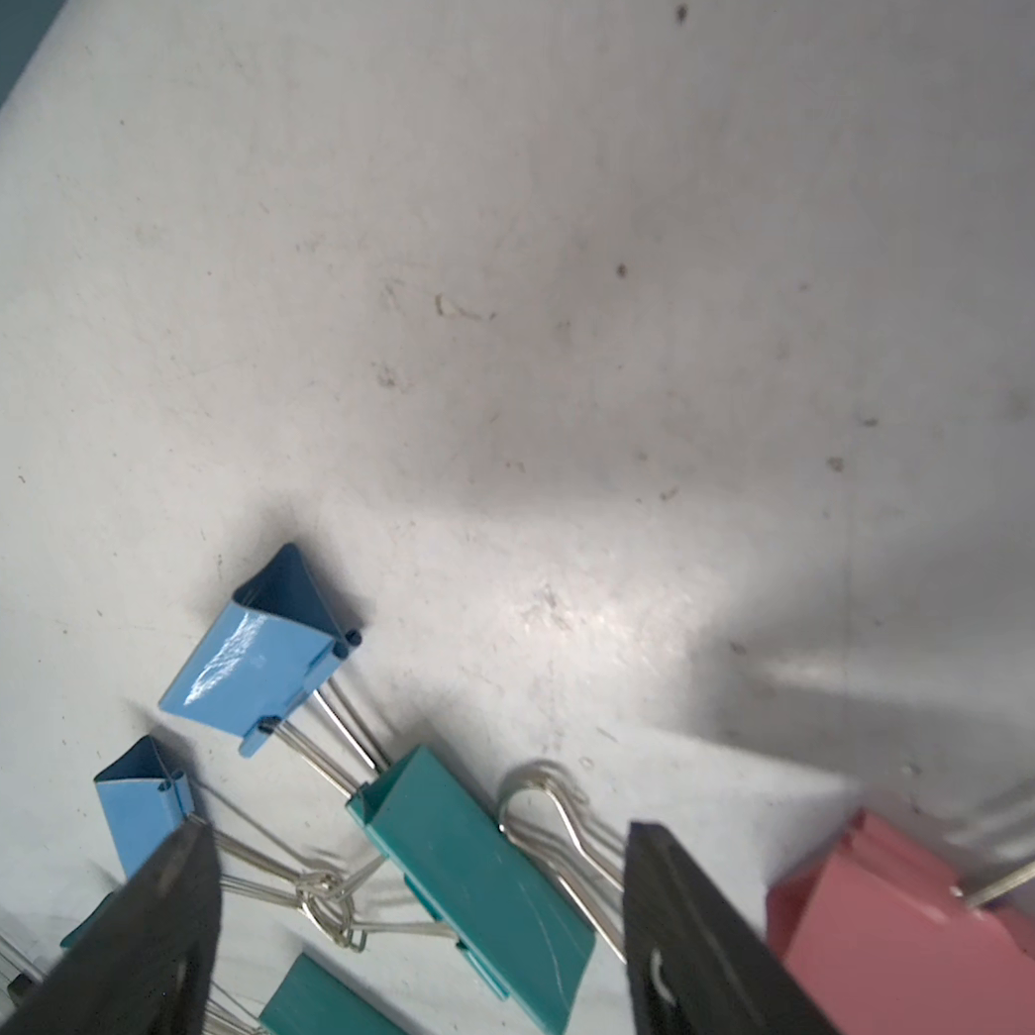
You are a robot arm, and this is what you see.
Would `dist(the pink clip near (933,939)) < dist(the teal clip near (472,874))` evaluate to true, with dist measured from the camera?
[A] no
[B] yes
B
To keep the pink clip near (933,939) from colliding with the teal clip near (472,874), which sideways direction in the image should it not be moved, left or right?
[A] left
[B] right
A
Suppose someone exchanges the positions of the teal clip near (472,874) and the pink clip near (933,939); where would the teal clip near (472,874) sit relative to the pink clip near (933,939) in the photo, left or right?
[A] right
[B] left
A
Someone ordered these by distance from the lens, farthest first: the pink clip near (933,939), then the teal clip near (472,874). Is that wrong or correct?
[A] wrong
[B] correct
A
